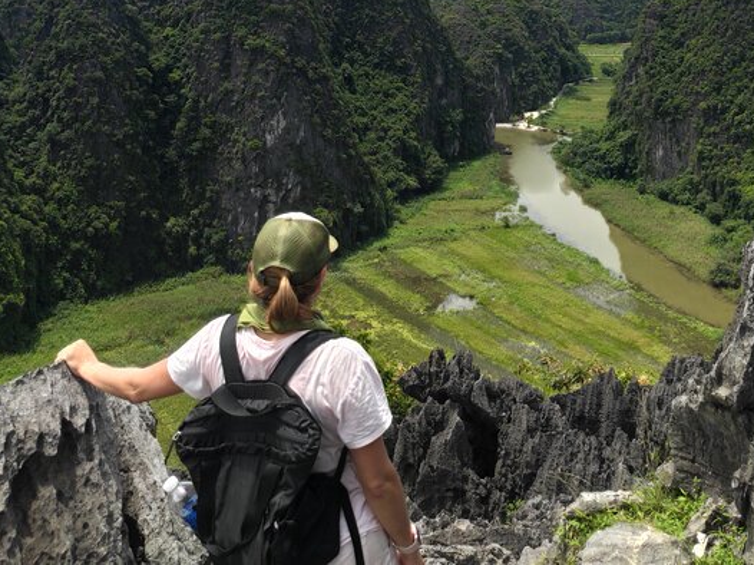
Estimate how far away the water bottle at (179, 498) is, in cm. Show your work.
Opposite edges: (166, 479), (196, 527)
Actual size ≈ 38.4 cm
Size in the image = √((196 - 166)² + (527 - 479)²) = 57 px
Focal length ≈ 770 px
Depth = focal length · actual size / size in the image = 770 · 38.4 / 57 = 518.7 cm
